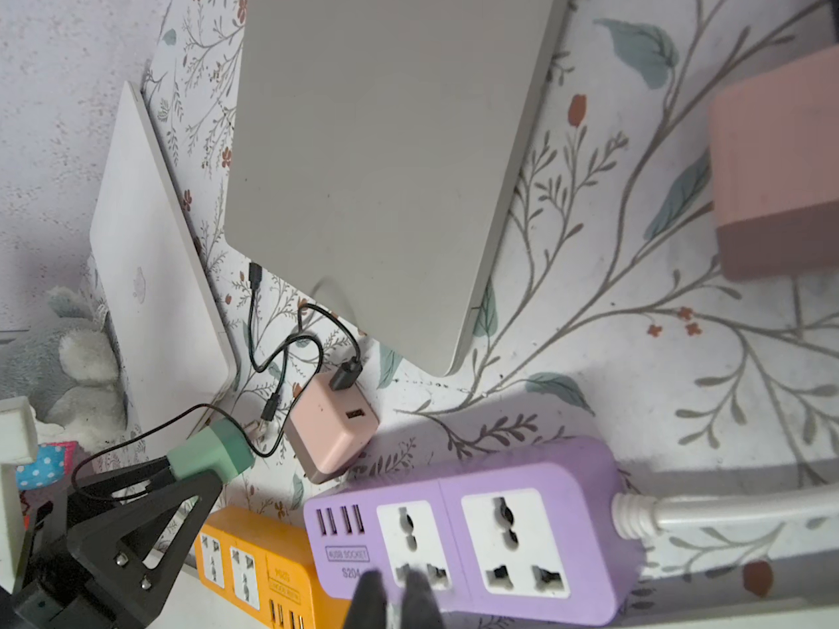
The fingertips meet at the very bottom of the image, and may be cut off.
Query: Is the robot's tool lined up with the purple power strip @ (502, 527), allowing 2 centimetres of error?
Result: No.
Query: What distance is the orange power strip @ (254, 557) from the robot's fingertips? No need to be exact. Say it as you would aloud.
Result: Twenty-three centimetres.
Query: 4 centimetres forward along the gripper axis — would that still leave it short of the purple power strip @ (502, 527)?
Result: Yes.
